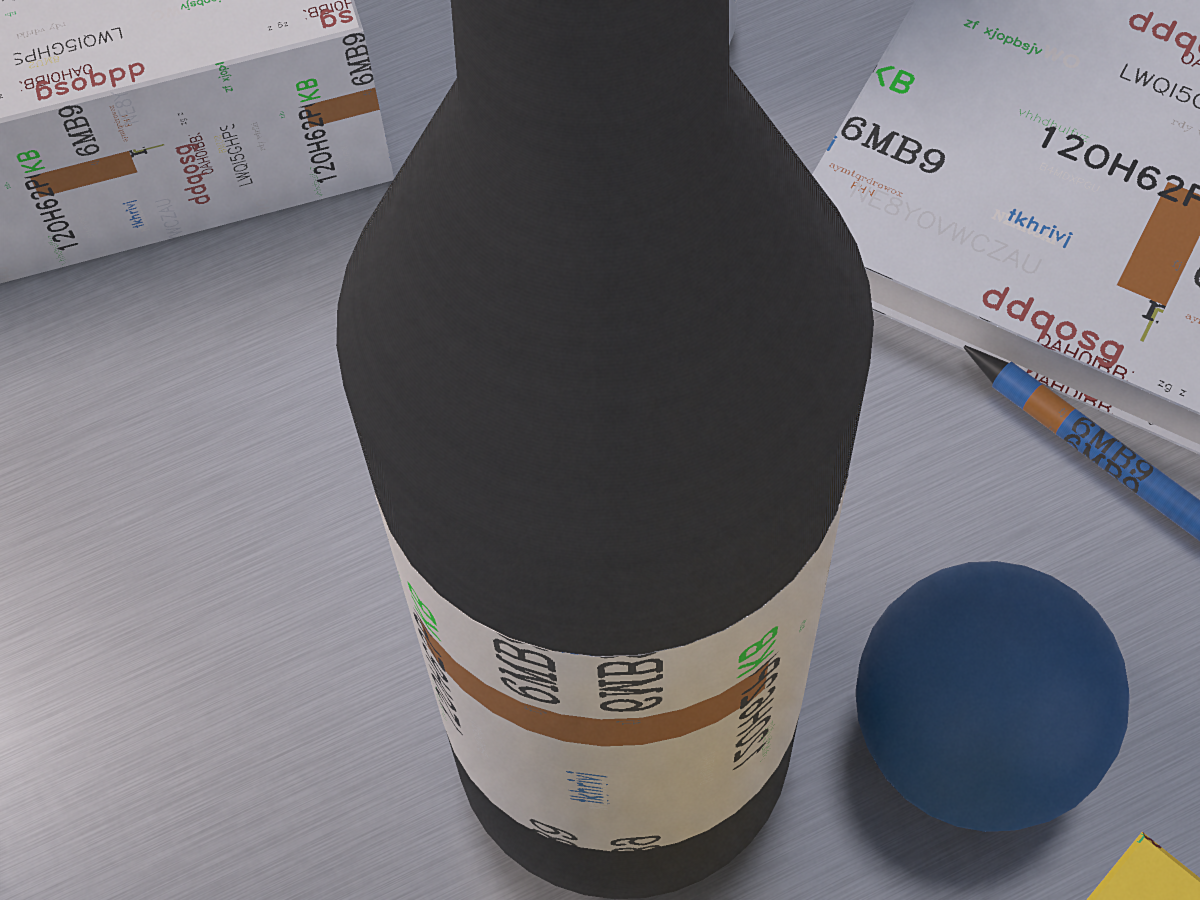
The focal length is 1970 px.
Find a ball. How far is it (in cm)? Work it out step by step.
Position in the image: (992, 696)
Endpoints: (878, 620), (1106, 772)
Size in the image = √((1106 − 878)² + (772 − 620)²) = 274 px
Actual size ≈ 5.5 cm
Distance from the camera = focal length × actual size / size in the image = 1970 × 5.5 / 274 = 39.5 cm
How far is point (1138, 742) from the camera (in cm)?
44.1
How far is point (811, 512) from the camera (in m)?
0.281
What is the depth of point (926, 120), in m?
0.496
